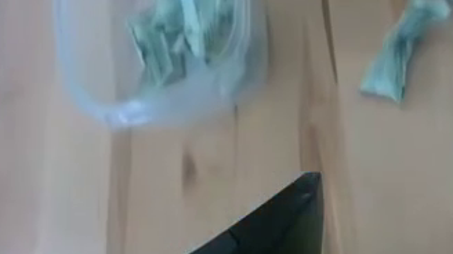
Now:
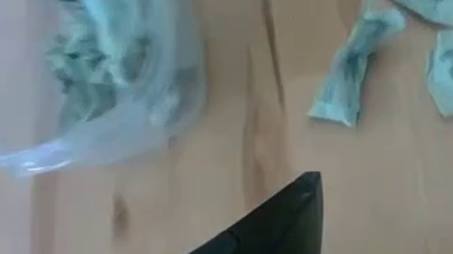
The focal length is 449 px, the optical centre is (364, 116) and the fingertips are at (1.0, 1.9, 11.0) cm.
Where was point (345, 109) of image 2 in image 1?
[392, 85]
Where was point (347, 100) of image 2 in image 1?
[394, 77]
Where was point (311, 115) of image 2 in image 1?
[362, 89]
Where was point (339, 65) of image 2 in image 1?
[389, 46]
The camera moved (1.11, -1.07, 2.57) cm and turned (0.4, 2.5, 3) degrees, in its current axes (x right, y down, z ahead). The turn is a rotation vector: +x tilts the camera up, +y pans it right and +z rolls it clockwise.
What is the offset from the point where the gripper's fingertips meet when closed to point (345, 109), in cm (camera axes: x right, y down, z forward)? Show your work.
Match in image 1: (392, 85)
Lens distortion: small
Without the rotation = (392, 85) rotated by (-0.4, -2.5, -3) degrees = (371, 87)
Parallax in x = 371 - 345 = 26 px
Pixels from centre = 371 - 364 = 7 px
Depth = (focal length · move right - pixels from centre · move ahead) / parallax = (449 · 1.11 - 7 · 2.57) / 26 = (498.39 - 17.99) / 26 = 480.4 / 26 = 18.5 cm
Right of the camera = (x - centre x) · depth / focal length = (345 - 364) · 18.5 / 449 = -0.8 cm
Down from the camera = (y - centre y) · depth / focal length = (109 - 116) · 18.5 / 449 = -0.3 cm
From the fingertips = (right, down, depth) - fingertips = (-0.8, -0.3, 18.5) - (1.0, 1.9, 11.0) = (-1.8, -2.2, 7.5) cm
Between the fingers? no
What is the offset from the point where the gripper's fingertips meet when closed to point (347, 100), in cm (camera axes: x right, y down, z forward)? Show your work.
Match in image 1: (394, 77)
Lens distortion: small
Without the rotation = (394, 77) rotated by (-0.4, -2.5, -3) degrees = (372, 79)
Parallax in x = 372 - 347 = 25 px
Pixels from centre = 372 - 364 = 8 px
Depth = (focal length · move right - pixels from centre · move ahead) / parallax = (449 · 1.11 - 8 · 2.57) / 25 = (498.39 - 20.56) / 25 = 477.83 / 25 = 19.1 cm
Right of the camera = (x - centre x) · depth / focal length = (347 - 364) · 19.1 / 449 = -0.7 cm
Down from the camera = (y - centre y) · depth / focal length = (100 - 116) · 19.1 / 449 = -0.7 cm
From the fingertips = (right, down, depth) - fingertips = (-0.7, -0.7, 19.1) - (1.0, 1.9, 11.0) = (-1.7, -2.6, 8.1) cm
Between the fingers? no
